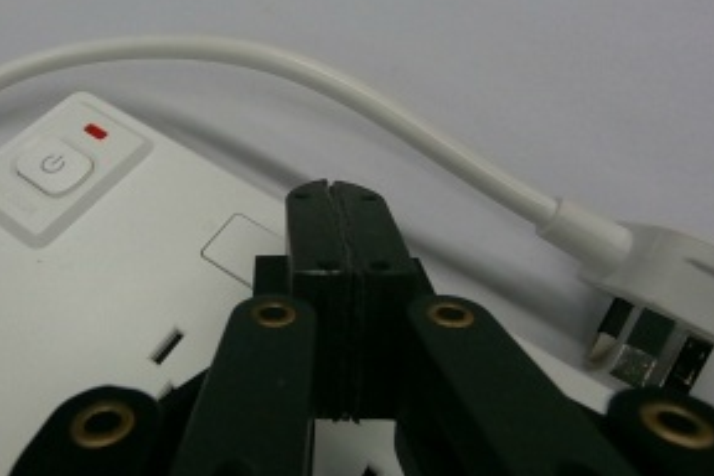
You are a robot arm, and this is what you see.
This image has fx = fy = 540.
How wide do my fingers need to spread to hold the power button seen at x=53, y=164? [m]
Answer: 0.013 meters
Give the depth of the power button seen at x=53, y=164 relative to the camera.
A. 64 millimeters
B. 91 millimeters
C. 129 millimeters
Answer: C.
